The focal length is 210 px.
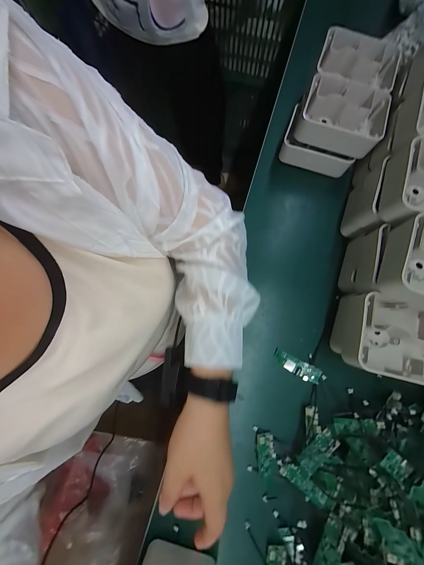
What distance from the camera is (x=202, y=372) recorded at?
22.9cm

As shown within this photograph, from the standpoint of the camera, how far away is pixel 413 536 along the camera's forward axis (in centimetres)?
22.4

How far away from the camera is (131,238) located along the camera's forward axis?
0.186 metres

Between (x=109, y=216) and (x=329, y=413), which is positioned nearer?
(x=109, y=216)

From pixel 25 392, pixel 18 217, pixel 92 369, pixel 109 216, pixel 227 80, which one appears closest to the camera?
pixel 18 217

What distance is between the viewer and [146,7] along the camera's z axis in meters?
0.470

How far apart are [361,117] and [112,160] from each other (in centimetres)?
41.6

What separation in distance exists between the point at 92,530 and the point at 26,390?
0.588 meters

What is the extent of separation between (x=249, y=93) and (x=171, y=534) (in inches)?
53.50

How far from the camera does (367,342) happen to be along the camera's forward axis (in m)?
0.284

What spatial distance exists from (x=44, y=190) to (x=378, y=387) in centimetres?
45.7

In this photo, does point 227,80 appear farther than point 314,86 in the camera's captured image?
Yes

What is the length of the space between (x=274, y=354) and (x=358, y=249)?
0.213 metres

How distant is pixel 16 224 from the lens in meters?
0.125

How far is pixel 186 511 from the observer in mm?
241

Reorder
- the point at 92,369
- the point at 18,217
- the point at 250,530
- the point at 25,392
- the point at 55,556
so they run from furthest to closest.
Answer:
the point at 55,556
the point at 250,530
the point at 92,369
the point at 25,392
the point at 18,217

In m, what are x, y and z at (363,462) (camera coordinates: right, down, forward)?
(0.197, 0.233, 0.271)

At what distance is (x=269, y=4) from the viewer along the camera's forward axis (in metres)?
0.698

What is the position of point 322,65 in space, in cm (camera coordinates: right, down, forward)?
(18.6, -36.6, 35.3)

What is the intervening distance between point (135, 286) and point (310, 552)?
40.3cm

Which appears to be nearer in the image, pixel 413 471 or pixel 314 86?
pixel 413 471

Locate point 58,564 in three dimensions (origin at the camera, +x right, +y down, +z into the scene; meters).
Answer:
(-0.322, 0.593, 0.439)

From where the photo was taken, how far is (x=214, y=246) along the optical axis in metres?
0.249
